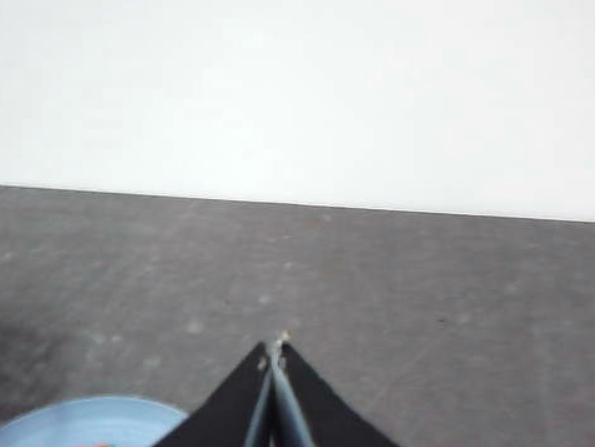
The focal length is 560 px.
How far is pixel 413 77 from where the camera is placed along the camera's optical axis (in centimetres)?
75.7

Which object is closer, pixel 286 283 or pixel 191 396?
pixel 191 396

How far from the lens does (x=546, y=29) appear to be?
0.71 metres

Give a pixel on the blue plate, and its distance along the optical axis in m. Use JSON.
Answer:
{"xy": [26, 442], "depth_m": 0.396}

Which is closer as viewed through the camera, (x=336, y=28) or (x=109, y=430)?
(x=109, y=430)

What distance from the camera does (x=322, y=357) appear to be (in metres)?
0.52

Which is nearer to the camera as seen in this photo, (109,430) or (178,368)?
(109,430)

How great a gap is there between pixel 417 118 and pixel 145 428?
54.5cm

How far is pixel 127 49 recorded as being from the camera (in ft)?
2.55

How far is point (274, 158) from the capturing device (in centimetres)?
82.2

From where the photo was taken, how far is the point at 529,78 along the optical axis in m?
0.74

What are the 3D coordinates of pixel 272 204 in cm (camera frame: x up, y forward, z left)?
(2.8, 83.3, 3.7)

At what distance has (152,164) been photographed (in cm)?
84.3

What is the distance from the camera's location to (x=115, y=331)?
541 millimetres

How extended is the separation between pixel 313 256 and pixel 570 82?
392mm

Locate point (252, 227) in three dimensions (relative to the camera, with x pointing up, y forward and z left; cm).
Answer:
(-0.5, 76.0, 6.1)

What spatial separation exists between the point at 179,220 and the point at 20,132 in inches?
11.55

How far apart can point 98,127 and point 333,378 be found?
54.4 centimetres
